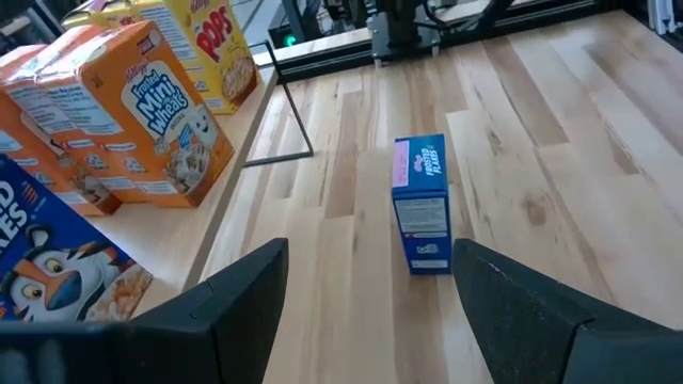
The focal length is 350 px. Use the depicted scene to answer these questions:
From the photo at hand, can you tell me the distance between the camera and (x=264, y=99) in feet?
1.250

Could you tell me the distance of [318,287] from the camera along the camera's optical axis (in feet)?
1.210

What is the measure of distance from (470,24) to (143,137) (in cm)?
60.9

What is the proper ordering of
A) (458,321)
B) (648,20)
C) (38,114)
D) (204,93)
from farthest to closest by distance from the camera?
(648,20)
(204,93)
(458,321)
(38,114)

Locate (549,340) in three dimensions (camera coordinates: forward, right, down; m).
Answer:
(0.065, 0.039, 0.028)

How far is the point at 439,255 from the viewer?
1.034ft

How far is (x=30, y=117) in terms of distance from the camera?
240 mm

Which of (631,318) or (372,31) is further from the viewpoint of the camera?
(372,31)

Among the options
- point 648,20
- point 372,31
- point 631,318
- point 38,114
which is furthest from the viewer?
point 372,31

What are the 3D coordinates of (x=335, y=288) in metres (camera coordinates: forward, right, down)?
(0.362, -0.009, 0.098)

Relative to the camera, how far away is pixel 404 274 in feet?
1.154

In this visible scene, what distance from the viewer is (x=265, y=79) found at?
40.8 centimetres

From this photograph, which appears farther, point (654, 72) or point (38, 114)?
point (654, 72)

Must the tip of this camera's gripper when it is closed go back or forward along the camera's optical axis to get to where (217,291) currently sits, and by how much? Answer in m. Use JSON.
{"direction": "back", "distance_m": 0.040}

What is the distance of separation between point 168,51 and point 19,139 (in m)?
0.119

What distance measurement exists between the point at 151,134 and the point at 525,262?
1.101 ft

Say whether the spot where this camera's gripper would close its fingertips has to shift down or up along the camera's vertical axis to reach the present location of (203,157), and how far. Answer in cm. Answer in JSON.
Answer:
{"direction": "up", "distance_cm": 5.0}

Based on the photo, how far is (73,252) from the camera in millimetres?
187

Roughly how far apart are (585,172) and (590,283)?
0.139 m

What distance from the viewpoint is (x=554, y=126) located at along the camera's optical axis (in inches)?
17.19

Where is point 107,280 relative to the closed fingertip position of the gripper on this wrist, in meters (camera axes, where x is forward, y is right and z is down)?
(0.095, -0.151, 0.032)

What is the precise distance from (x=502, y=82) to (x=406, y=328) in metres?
0.409

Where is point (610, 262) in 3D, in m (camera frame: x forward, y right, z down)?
(0.306, 0.239, 0.061)

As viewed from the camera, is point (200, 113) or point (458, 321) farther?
point (458, 321)

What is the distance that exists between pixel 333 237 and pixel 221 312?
0.349m

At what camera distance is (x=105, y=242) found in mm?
203

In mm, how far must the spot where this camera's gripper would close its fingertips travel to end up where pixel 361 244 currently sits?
285
